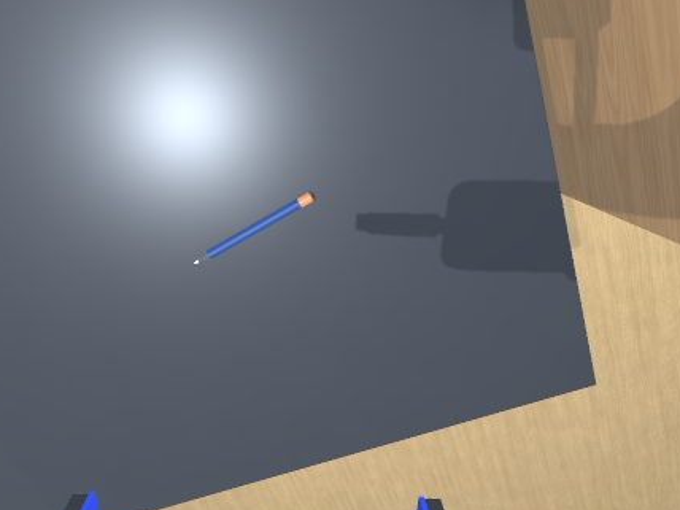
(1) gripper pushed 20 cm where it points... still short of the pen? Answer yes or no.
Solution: yes
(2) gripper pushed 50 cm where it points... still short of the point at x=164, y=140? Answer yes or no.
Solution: no
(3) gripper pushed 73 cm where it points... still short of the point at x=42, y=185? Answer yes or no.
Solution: no
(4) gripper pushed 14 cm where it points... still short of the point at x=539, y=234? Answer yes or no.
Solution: yes
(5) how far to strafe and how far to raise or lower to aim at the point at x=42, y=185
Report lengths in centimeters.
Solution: left 21.6 cm; up 2.8 cm
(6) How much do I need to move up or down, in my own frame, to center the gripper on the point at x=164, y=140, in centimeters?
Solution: up 6.7 cm
